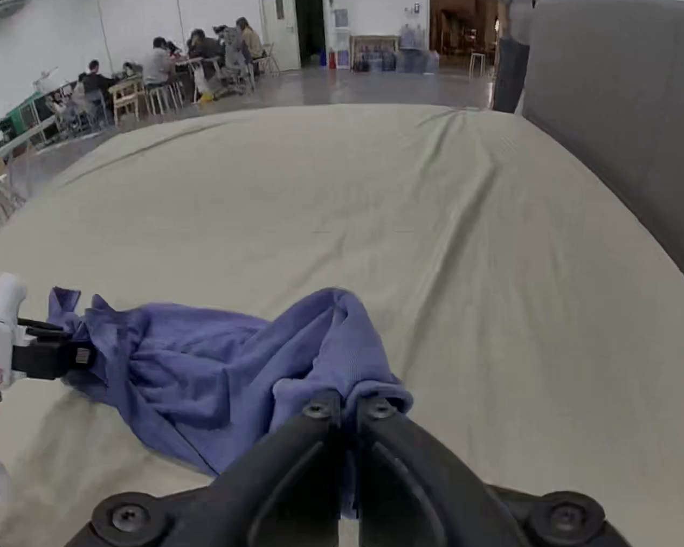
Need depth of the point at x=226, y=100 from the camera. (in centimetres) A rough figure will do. 391 cm
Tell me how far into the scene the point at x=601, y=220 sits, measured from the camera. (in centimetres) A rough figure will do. 46 cm
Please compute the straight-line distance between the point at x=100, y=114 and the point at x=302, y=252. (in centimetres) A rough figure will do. 631 cm
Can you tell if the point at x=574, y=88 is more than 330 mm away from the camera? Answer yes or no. yes
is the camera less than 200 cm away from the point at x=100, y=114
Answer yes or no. no
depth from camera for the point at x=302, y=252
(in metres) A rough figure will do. 0.43 m
